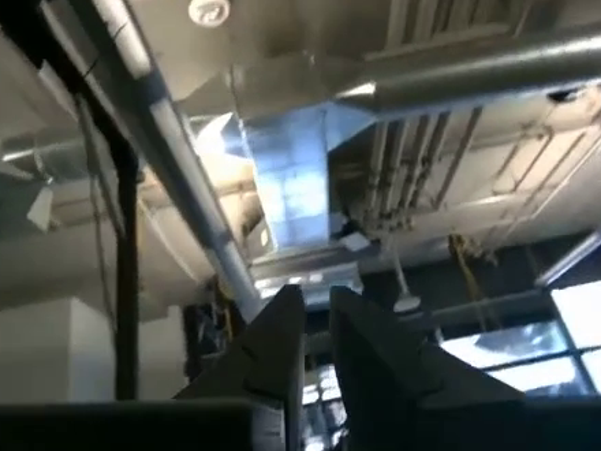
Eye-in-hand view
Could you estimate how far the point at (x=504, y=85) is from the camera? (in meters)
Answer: 2.43 m
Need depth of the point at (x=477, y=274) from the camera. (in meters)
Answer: 5.52 m
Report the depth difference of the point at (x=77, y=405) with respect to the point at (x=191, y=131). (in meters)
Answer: -2.33 m
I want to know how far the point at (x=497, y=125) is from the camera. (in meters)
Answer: 3.56 m
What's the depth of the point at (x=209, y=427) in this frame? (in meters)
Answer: 0.03 m
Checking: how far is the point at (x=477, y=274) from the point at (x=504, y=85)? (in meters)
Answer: 3.53 m
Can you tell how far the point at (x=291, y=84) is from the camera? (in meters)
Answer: 2.37 m
